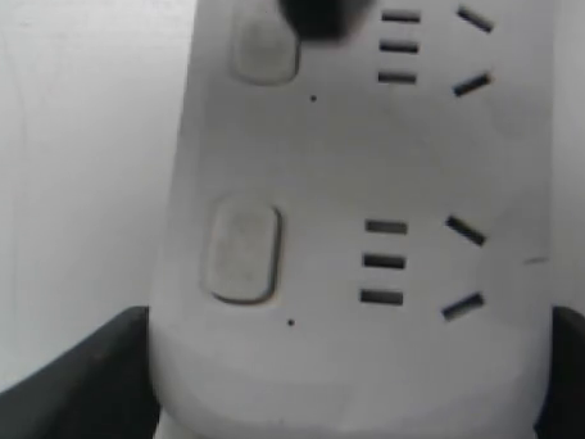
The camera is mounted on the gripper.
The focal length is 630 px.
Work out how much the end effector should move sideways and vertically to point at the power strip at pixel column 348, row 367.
Slide 0.1 centimeters to the left and 1.2 centimeters up.
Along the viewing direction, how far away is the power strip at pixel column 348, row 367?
The depth is 10.2 centimeters.
